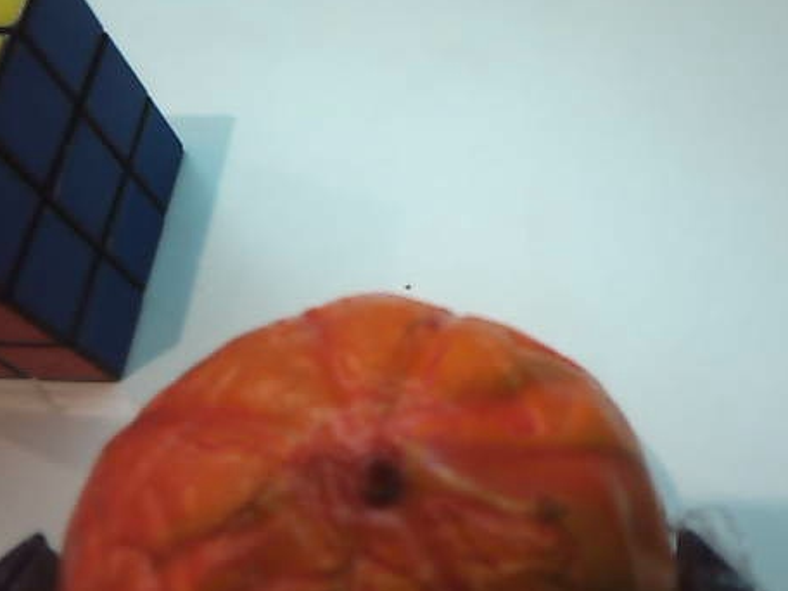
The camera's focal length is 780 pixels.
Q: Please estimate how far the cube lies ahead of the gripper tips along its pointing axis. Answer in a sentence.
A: Counting only the direction the gripper points, the cube is ahead of the jaw tips by 54 millimetres.
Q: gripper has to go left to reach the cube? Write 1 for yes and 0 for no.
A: 1
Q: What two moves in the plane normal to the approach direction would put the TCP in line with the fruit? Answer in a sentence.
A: The lateral and vertical move bringing the gripper in line with the fruit is 4 millimetres to the right and 23 millimetres up.
